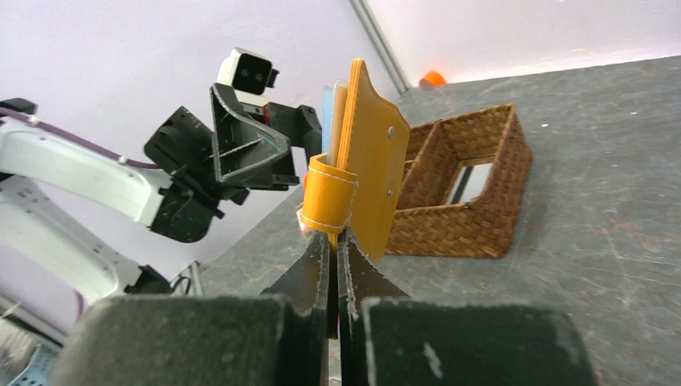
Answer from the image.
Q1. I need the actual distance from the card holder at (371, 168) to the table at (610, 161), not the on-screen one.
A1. 14.6 inches

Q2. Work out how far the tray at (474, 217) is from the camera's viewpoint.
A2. Somewhere near 13.4 inches.

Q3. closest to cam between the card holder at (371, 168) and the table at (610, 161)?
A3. The card holder, by the look of it.

